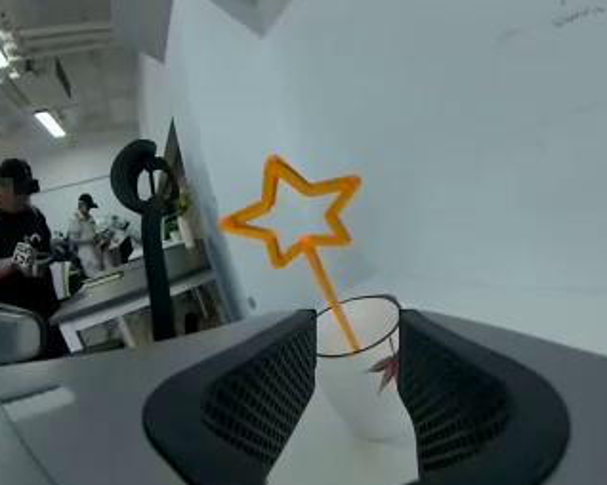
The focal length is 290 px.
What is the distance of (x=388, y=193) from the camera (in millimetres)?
428

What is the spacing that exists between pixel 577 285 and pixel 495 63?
258mm

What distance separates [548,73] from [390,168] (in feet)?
0.830

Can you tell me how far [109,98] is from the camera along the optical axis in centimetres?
381.6

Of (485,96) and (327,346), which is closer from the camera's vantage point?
(327,346)

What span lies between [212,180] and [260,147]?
4.91 inches

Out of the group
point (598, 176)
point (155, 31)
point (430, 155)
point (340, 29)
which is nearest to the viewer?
point (598, 176)

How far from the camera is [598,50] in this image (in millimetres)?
130

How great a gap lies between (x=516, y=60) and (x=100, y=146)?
6.245m

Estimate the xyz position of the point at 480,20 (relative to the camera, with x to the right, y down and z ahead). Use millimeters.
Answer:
(181, -228, 205)

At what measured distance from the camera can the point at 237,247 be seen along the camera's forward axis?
1.963ft

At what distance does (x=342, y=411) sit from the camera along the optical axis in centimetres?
21.6

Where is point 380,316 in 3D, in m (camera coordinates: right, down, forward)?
(0.058, 0.058, 0.221)

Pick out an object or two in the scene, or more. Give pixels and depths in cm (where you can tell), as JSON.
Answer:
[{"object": "star stick", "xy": [329, 298]}, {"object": "cup", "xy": [357, 386], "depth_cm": 19.0}]

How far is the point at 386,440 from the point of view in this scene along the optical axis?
0.672 ft

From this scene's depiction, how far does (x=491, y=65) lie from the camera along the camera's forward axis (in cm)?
22.0

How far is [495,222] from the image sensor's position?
11.51 inches
